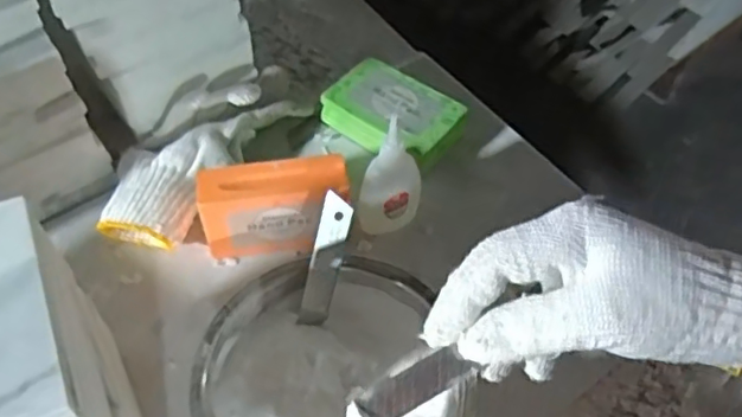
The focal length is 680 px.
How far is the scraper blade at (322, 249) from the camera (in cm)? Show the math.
Opposite edges: (341, 197), (311, 325)
Real size ≈ 7.6 cm
Size in the image = √((341 − 311)² + (325 − 197)²) = 131 px
Distance = focal length × real size ÷ size in the image = 680 × 7.6 ÷ 131 = 39.5 cm
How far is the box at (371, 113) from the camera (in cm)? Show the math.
Opposite edges: (332, 84), (448, 145)
Real size ≈ 10.0 cm
Size in the image = √((448 − 332)² + (145 − 84)²) = 131 px
Distance = focal length × real size ÷ size in the image = 680 × 10.0 ÷ 131 = 51.9 cm
